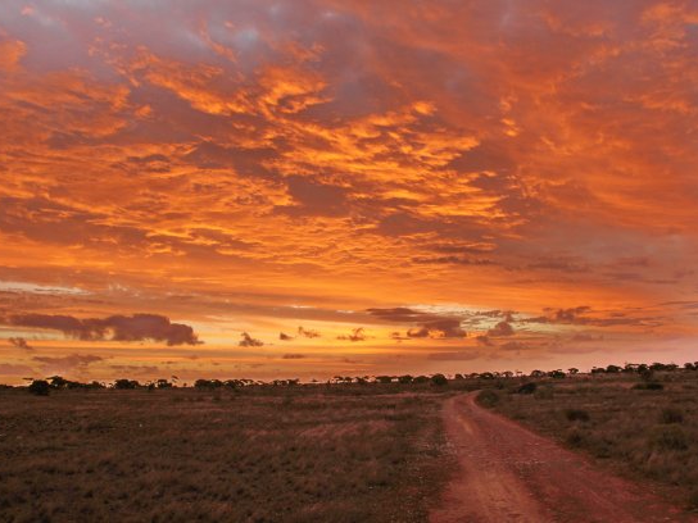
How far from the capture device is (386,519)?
13.0 metres

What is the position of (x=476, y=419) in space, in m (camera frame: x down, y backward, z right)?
(9.91, -34.11, 7.97)

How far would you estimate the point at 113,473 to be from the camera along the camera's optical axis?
1893cm

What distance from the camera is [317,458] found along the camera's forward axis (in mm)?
21220

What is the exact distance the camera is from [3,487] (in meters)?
16.1

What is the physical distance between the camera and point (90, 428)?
3225 cm

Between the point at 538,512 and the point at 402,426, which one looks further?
the point at 402,426

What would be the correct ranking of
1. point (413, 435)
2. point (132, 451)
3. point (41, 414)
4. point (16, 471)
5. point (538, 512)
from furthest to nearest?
point (41, 414), point (413, 435), point (132, 451), point (16, 471), point (538, 512)

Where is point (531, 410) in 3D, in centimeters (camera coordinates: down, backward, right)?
(1010, -3679, 1233)

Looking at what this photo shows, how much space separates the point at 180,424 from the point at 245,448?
12.9 metres

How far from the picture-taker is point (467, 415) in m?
37.0

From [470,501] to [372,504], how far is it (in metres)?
2.52

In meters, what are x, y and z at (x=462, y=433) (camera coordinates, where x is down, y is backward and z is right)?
(8.71, -27.53, 5.72)

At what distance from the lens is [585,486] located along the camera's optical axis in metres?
15.1

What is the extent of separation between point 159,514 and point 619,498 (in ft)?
37.9

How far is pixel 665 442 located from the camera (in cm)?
1919

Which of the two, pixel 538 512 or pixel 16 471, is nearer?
pixel 538 512

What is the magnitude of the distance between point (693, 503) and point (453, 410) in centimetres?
2952

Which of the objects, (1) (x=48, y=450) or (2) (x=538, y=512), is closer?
(2) (x=538, y=512)

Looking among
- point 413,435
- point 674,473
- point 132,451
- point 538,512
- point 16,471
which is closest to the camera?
point 538,512

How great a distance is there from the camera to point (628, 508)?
42.4ft

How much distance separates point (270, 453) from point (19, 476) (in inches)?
347

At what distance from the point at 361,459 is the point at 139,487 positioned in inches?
313
